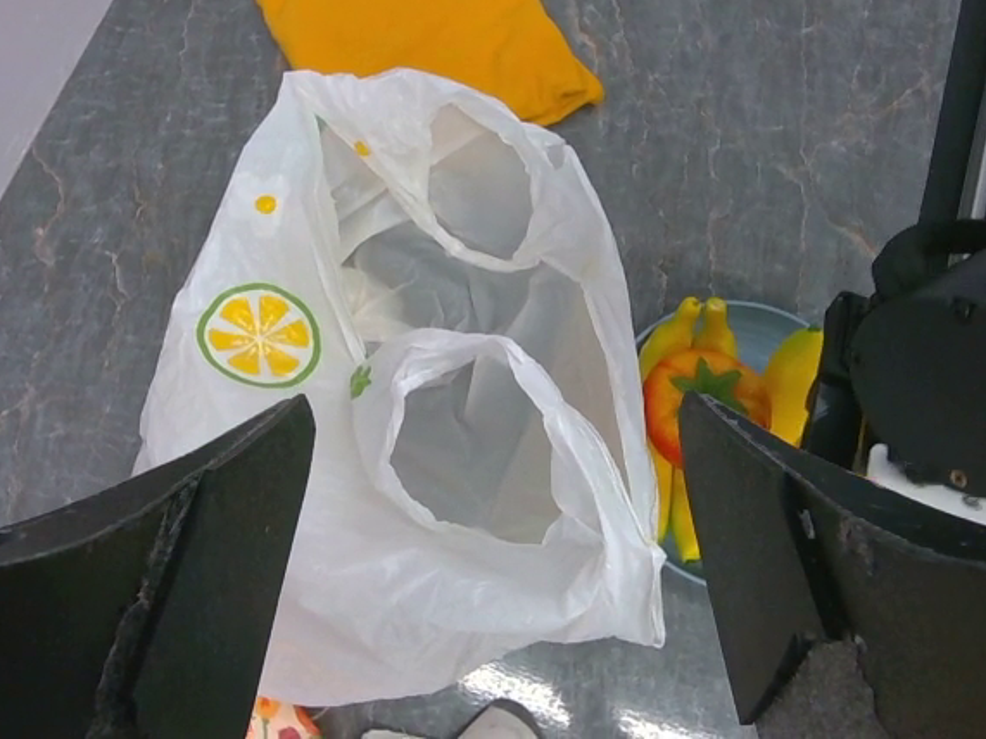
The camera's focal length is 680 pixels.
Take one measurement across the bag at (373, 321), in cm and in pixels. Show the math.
Actual size ~ 34.3 cm
Opposite edges: (337, 77), (428, 691)
Size in the image = sqrt((428 - 337)**2 + (691 - 77)**2) = 621 px
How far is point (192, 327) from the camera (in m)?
0.35
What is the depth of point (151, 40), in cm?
57.2
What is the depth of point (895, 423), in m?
0.18
